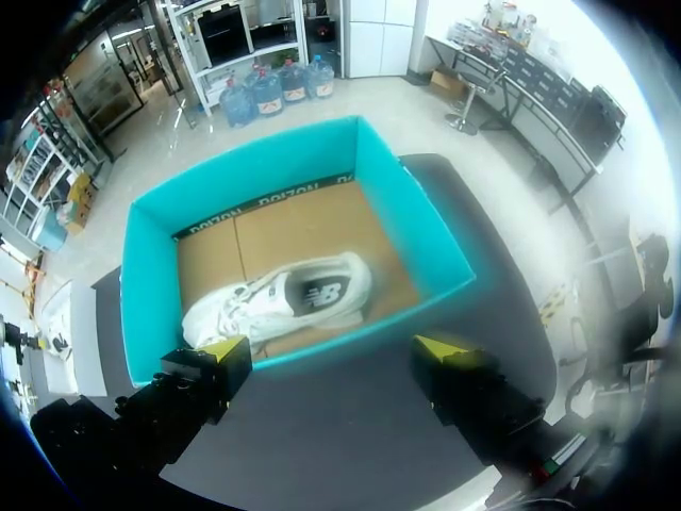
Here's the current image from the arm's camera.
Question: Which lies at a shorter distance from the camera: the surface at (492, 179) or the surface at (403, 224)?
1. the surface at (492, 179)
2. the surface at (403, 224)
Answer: 2

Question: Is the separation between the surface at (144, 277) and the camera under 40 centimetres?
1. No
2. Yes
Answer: 2

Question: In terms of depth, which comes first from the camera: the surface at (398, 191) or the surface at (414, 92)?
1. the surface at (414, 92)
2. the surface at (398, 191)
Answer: 2

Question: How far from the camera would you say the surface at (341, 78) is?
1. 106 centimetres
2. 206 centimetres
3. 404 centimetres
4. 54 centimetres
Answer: 2

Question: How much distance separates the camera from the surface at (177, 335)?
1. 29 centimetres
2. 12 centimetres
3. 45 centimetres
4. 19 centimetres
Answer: 1

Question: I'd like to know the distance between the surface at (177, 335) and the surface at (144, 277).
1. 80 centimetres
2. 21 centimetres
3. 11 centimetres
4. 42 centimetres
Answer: 3

